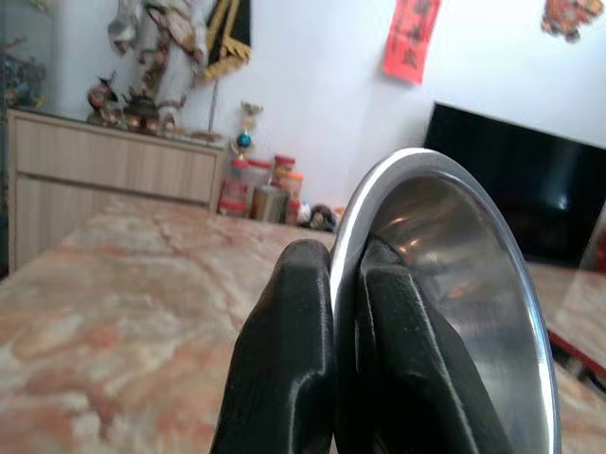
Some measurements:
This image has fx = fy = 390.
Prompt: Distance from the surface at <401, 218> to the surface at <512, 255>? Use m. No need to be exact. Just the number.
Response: 0.06

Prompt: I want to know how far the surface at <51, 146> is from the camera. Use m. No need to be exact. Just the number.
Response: 1.08

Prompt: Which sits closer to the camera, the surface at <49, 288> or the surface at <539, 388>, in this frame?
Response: surface at <539, 388>

